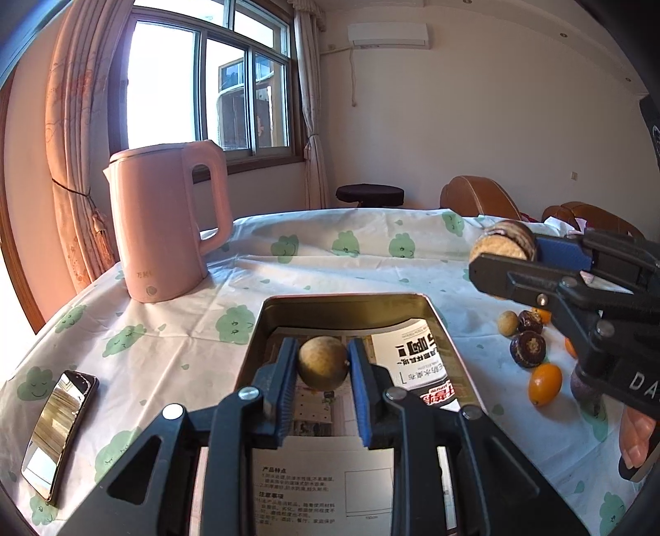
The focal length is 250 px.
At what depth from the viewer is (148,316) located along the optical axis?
27.3 cm

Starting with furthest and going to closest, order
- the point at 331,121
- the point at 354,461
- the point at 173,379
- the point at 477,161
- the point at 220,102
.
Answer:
the point at 331,121 > the point at 477,161 > the point at 220,102 > the point at 173,379 > the point at 354,461

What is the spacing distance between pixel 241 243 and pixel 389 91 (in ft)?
8.01

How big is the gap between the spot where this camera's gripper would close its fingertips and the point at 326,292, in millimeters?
182

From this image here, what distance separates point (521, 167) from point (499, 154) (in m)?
0.28

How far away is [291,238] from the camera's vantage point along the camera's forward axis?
0.40 meters

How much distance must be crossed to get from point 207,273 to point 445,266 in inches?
14.84

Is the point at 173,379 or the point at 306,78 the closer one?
the point at 173,379

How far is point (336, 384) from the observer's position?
0.10 meters

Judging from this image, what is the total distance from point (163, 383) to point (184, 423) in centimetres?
16.5

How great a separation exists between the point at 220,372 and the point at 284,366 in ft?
0.46

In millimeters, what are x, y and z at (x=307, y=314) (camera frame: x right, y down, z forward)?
(-14, 31, 236)

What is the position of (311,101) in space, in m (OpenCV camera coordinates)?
(-0.100, -1.613, 1.827)

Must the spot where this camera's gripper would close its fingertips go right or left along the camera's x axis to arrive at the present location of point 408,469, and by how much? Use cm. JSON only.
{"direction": "right", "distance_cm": 2.1}

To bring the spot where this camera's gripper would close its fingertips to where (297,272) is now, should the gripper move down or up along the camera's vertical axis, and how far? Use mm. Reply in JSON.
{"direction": "up", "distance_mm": 48}

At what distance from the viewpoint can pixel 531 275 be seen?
2.86 inches

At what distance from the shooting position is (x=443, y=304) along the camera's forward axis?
0.899ft

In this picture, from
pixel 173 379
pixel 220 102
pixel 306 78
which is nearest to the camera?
pixel 173 379

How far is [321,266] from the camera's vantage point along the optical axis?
0.36 m

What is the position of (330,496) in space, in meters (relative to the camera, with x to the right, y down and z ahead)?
(0.004, 0.128, 0.110)

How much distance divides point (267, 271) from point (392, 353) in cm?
21.7

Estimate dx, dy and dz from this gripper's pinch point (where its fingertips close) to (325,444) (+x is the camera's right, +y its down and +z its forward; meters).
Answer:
(0.002, 0.074, 0.013)

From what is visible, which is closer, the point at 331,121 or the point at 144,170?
the point at 144,170

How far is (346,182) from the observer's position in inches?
96.64

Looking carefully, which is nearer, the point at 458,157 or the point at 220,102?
the point at 220,102

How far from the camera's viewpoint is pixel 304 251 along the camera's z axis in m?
0.39

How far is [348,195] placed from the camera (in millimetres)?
2008
